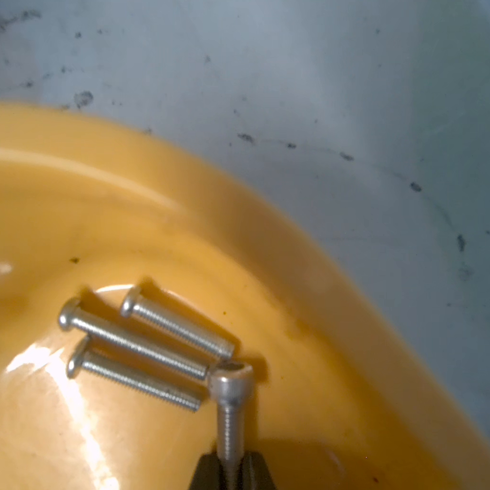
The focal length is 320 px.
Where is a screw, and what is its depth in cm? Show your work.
Location: (143, 307)
Endpoints: (124, 297), (226, 358)
Span in the image = sqrt((226 - 124)^2 + (358 - 297)^2) = 119 px
Actual span: about 3.4 cm
Distance from the camera = focal length * actual span / span in the image = 320 * 3.4 / 119 = 9.1 cm
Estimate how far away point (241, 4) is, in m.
0.096
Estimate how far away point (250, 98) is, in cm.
9.7
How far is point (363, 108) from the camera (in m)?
0.098
